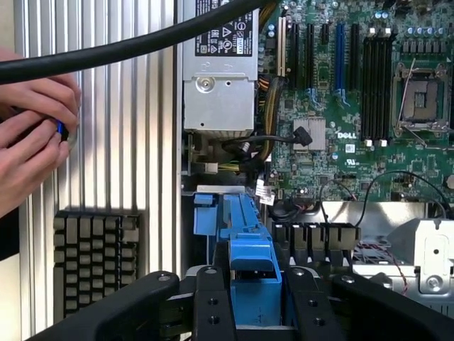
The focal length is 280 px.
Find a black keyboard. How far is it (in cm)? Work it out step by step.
Position in the image: (96, 255)
Edge pixels: (54, 266), (137, 266)
Span in pixels = 137 − 54 = 83 px
True span ≈ 12.1 cm
Depth = focal length × true span ÷ span in pixels = 280 × 12.1 ÷ 83 = 40.8 cm
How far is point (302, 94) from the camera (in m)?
0.393
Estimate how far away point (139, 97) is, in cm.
41.8
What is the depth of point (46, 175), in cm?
35.2
